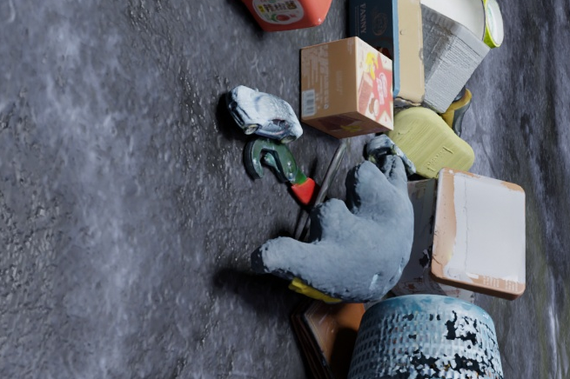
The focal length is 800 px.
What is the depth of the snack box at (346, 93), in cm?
95.6
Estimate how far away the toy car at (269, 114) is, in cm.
82.1
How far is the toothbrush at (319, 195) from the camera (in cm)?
88.8
